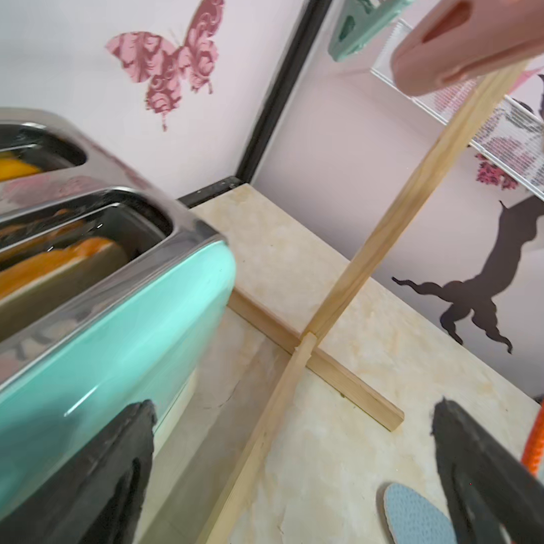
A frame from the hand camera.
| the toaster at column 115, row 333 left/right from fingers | 0.061 m left |
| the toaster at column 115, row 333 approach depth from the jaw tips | 0.029 m |
